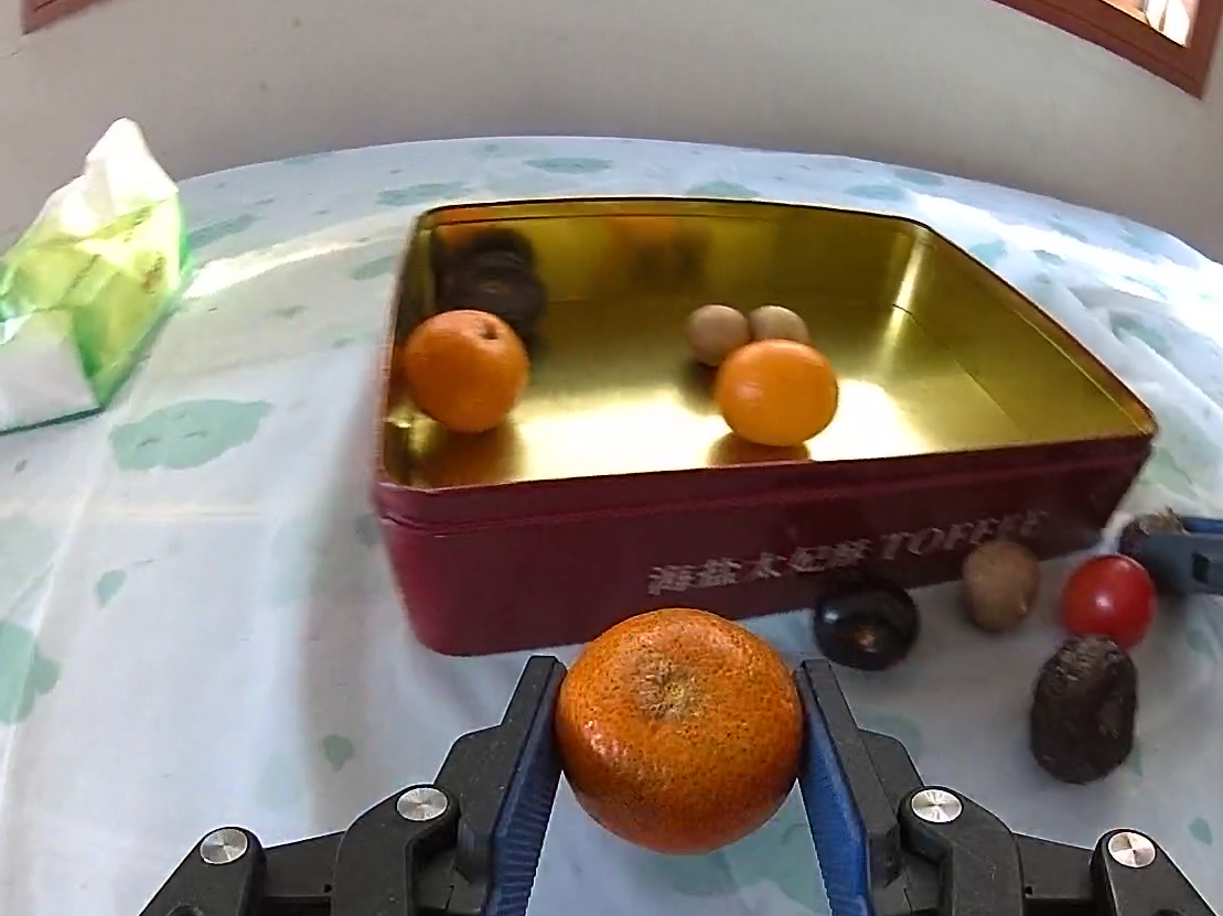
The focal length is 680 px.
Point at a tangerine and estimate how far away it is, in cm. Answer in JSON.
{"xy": [679, 731], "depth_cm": 9.4}
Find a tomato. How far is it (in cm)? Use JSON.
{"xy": [1106, 599], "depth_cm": 16.2}
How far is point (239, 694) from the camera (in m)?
0.135
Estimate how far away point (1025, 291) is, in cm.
36.3
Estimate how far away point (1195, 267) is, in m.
0.578
